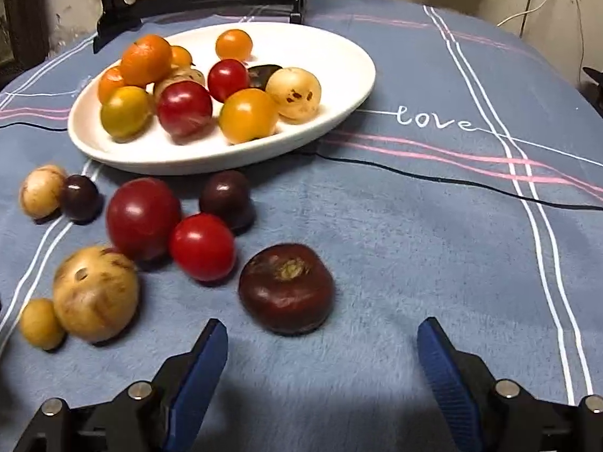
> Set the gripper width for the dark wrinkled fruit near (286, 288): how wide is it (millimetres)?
38 millimetres.
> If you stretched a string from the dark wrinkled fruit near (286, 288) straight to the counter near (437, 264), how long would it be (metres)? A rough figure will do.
0.08 metres.
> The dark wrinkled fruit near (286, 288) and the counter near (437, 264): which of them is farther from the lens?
The counter.
